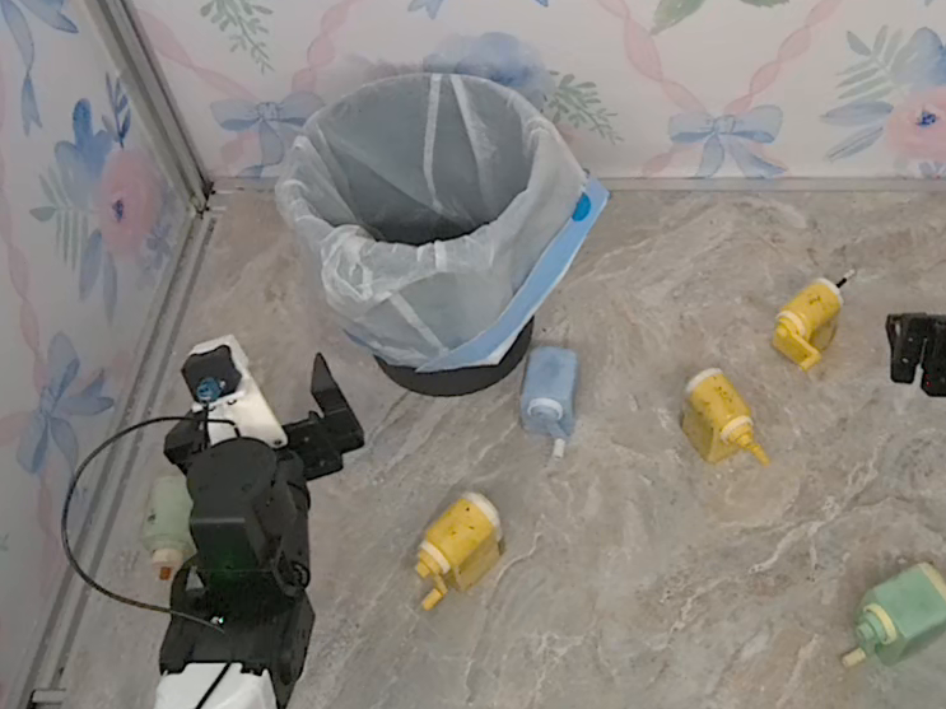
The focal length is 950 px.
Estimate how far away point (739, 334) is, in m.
1.091
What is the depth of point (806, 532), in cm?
94.0
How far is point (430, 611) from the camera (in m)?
0.876
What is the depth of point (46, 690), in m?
0.859
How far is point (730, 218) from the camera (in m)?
1.201
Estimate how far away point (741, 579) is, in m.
0.907
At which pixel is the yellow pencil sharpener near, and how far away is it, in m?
(461, 549), 0.848 m
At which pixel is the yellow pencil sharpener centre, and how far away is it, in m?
(716, 418), 0.932 m
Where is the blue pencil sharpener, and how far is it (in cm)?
(551, 376), 95.9 cm
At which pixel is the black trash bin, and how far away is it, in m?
(436, 385), 1.034 m
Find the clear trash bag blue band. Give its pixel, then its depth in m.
(451, 208), 1.031 m
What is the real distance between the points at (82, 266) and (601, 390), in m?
0.571
